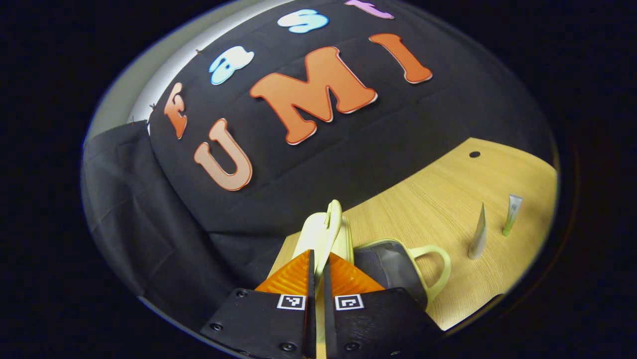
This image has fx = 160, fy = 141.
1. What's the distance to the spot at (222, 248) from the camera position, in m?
Approximately 0.743 m
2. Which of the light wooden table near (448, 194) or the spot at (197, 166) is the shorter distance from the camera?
The light wooden table near (448, 194)
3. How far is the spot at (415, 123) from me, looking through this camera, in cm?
Approximately 51.6 cm
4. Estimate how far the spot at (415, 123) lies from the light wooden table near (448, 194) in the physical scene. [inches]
Approximately 13.4 in
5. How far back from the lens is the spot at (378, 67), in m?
Approximately 0.389 m
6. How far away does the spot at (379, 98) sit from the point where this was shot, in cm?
Approximately 46.6 cm
